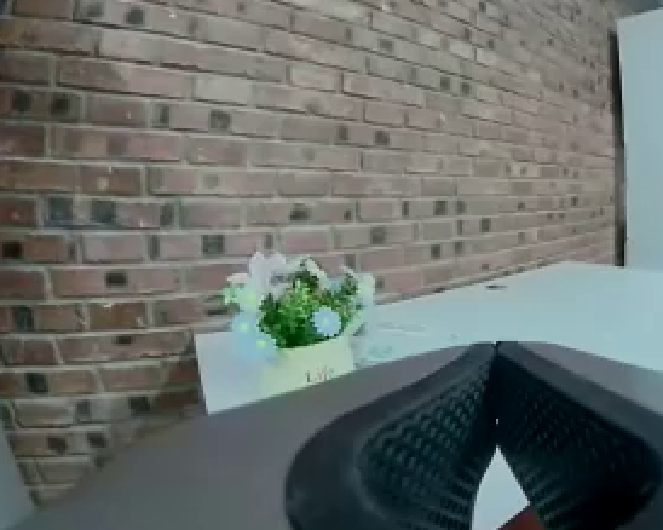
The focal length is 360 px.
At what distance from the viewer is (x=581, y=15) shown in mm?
1070

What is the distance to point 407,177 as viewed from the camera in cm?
87.5

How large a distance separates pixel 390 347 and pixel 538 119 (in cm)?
99.2

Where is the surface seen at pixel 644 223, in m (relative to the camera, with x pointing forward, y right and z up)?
(1.214, 1.355, 0.117)

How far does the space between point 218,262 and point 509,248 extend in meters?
0.827

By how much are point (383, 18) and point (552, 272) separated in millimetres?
934

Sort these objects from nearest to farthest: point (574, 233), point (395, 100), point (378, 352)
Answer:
point (378, 352) → point (395, 100) → point (574, 233)

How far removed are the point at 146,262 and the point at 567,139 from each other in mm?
1367

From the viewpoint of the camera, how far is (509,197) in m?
1.035

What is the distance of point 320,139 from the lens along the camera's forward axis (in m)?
0.772

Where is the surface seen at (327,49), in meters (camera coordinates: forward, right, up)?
(0.730, -0.035, 0.457)

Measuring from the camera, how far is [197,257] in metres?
0.729

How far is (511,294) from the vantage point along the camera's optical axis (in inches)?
34.55

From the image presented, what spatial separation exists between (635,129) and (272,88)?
1.547m

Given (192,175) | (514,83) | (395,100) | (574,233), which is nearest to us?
(192,175)

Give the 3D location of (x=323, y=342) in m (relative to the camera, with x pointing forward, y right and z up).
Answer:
(0.494, -0.012, -0.098)

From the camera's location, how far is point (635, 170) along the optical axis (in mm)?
1205

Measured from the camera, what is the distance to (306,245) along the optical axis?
0.807 metres

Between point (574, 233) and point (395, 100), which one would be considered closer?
point (395, 100)

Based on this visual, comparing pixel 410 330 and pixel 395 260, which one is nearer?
pixel 410 330

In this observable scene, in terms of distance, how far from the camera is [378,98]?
2.624 ft

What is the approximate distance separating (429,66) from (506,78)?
1.062ft
